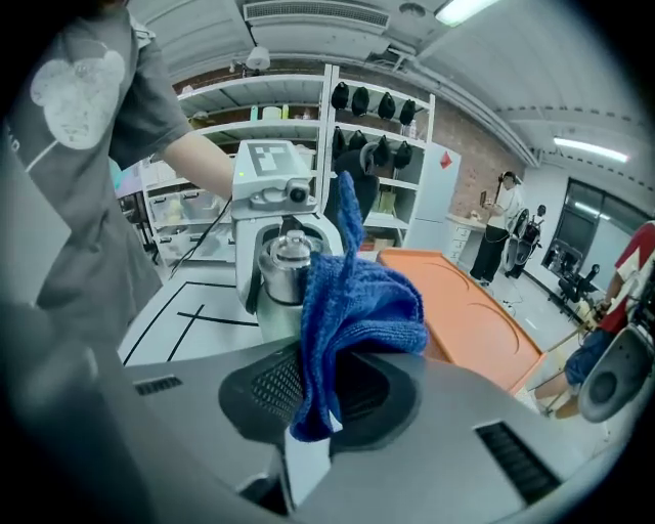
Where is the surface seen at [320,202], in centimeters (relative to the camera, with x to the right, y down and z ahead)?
(-4.7, -52.5, 136.6)

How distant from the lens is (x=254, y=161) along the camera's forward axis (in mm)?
140

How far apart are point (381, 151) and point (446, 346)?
1.482 metres

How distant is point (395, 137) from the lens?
1104 millimetres

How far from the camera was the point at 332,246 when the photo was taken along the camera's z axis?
17.0cm

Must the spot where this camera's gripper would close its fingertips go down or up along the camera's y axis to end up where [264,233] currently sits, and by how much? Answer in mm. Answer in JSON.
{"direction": "up", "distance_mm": 79}

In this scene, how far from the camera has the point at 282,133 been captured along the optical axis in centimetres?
129.7

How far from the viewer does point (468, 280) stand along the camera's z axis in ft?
0.631

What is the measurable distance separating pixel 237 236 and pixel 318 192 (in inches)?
51.78

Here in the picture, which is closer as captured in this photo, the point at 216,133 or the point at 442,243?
the point at 216,133

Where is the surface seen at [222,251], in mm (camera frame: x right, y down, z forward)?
(-1078, -87, 1445)

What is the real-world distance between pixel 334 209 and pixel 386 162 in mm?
812

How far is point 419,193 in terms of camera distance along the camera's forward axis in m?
1.375

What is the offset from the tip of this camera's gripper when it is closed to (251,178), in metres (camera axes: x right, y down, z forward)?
(-0.068, -0.134, 0.030)

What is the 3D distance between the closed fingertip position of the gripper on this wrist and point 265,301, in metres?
0.044

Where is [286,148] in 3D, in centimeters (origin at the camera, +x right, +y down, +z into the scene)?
(-4.9, -13.5, 16.3)

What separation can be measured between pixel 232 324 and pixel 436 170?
1.995 metres

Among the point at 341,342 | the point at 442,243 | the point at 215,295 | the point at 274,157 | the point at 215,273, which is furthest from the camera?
the point at 442,243

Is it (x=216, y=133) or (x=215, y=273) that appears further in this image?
(x=216, y=133)

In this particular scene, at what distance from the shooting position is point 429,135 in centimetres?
108.3

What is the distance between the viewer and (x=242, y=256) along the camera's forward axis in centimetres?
13.1

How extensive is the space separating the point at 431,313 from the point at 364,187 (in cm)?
54.1

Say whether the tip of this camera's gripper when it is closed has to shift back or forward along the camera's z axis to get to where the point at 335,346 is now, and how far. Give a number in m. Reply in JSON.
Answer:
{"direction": "back", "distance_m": 0.033}

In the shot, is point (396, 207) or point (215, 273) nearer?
point (215, 273)

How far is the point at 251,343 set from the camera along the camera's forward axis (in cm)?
17.1

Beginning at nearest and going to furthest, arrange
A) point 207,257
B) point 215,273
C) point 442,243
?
point 215,273 → point 207,257 → point 442,243

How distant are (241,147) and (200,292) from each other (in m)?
0.246
